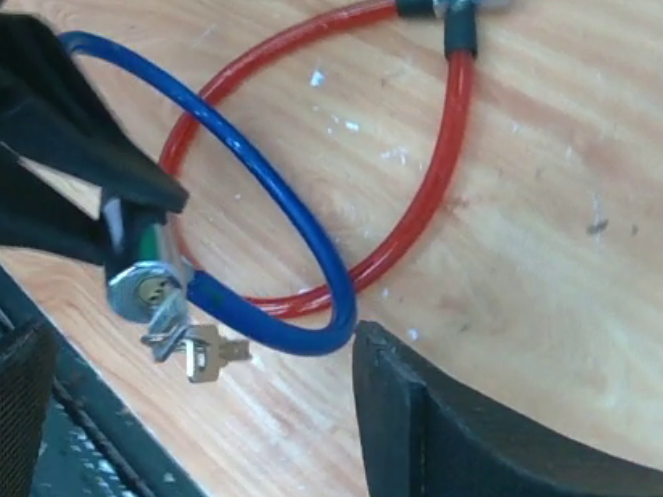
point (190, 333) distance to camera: 200 mm
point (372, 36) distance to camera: 415 mm
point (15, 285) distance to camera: 461 mm
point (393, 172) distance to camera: 388 mm
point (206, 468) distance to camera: 373 mm
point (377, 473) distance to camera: 125 mm
